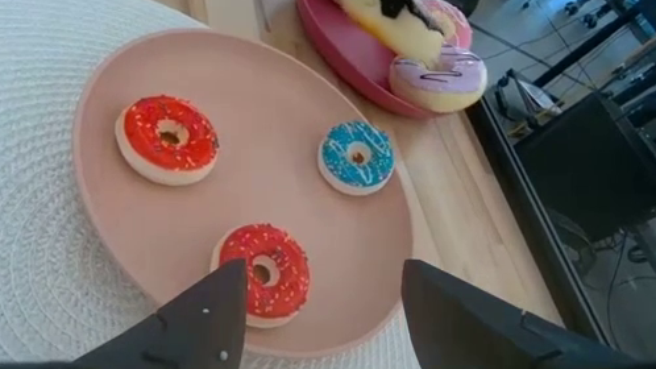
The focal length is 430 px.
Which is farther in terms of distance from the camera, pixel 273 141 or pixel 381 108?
pixel 381 108

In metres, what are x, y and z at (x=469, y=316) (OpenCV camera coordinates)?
(0.025, 0.024, 0.077)

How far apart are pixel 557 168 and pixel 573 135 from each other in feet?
0.499

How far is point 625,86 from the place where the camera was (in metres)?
2.589

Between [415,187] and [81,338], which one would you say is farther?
[415,187]

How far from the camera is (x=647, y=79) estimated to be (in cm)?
248.5

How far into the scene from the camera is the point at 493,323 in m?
0.073

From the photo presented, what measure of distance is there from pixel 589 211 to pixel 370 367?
2077mm

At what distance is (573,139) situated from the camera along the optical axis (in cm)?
193.8

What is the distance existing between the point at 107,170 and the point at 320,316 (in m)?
0.121

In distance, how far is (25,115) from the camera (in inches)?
7.34

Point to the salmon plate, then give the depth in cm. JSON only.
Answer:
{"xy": [253, 202], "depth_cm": 23.2}

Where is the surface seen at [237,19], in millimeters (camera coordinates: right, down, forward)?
(-69, -124, 325)

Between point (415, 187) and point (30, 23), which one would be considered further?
point (415, 187)

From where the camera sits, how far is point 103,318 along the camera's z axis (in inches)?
6.39

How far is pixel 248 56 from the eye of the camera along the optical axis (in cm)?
26.9

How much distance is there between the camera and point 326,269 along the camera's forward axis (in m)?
0.233

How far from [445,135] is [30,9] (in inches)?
13.38
